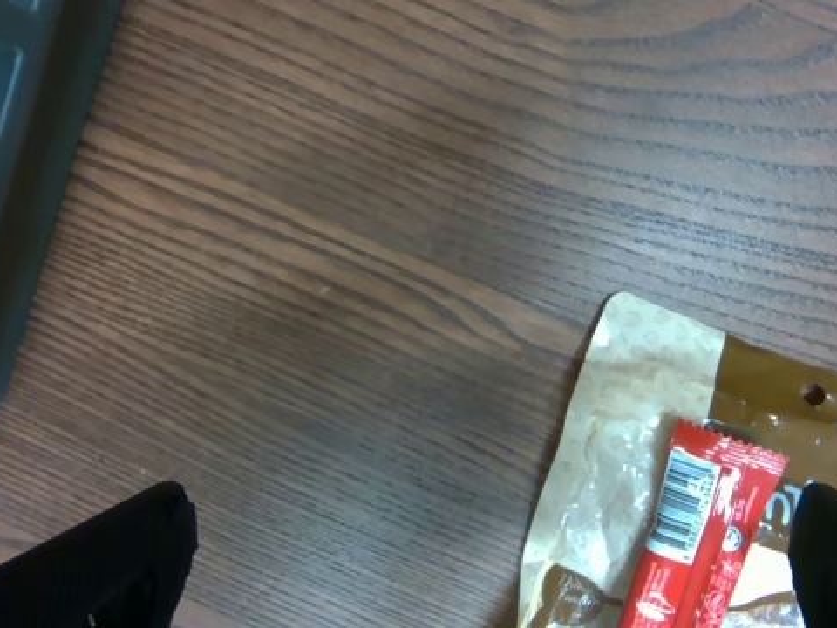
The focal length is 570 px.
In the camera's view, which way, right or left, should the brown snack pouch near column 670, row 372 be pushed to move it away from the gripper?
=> right
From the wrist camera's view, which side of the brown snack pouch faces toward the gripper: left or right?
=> left
